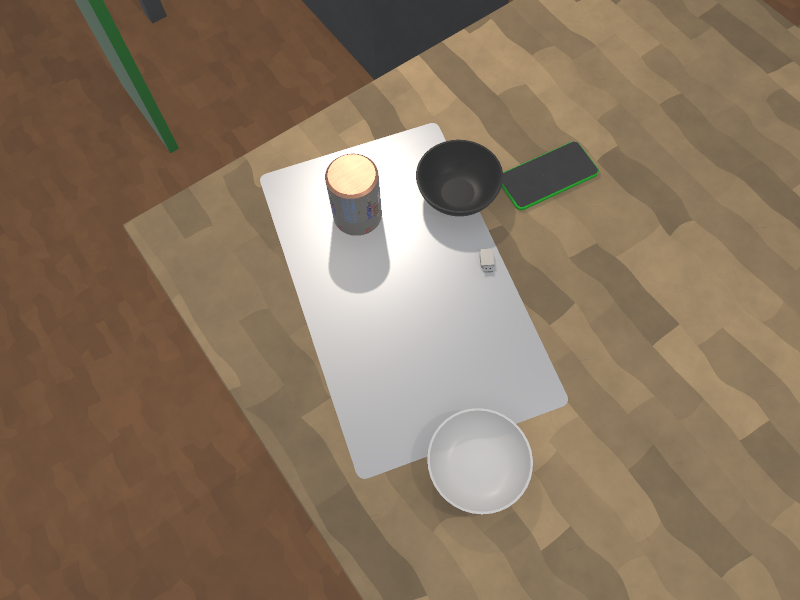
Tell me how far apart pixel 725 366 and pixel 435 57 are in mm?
673

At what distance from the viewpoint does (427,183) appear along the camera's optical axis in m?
1.053

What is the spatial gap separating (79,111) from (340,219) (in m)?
1.675

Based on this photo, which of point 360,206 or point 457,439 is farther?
point 360,206

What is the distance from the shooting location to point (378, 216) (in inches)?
40.25

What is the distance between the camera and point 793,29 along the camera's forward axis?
1.185 meters

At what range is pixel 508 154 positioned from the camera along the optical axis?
1093 millimetres

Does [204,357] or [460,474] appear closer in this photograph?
[460,474]

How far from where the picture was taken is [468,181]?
3.505 feet

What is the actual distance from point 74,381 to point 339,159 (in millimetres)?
1301

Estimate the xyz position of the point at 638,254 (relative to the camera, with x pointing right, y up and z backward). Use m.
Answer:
(0.349, 0.067, -1.015)

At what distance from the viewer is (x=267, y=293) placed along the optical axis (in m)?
1.003

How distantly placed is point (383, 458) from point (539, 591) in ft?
0.812

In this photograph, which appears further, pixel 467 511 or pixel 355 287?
pixel 355 287

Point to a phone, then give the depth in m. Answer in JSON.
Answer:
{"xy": [548, 175], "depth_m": 1.065}

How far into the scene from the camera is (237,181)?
1.083 metres

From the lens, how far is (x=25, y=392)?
6.185 ft

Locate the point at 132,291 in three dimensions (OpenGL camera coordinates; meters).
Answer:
(-0.773, 0.025, -2.003)
